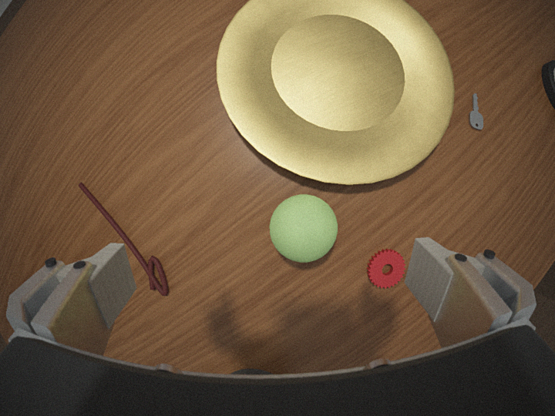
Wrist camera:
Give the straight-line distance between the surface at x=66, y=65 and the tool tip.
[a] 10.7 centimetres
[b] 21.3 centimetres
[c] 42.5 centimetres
[c] 42.5 centimetres
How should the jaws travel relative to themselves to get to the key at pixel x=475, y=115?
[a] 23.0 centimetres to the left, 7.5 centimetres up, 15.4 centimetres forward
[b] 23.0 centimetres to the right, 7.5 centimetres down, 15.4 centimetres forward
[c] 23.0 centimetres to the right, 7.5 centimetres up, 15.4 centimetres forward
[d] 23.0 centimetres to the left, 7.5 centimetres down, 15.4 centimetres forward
[c] 23.0 centimetres to the right, 7.5 centimetres up, 15.4 centimetres forward
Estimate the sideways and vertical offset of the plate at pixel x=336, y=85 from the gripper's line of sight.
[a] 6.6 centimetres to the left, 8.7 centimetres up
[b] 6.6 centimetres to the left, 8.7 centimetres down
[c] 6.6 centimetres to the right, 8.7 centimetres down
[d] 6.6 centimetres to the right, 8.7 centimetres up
[d] 6.6 centimetres to the right, 8.7 centimetres up
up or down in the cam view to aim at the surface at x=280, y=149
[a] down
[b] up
[b] up
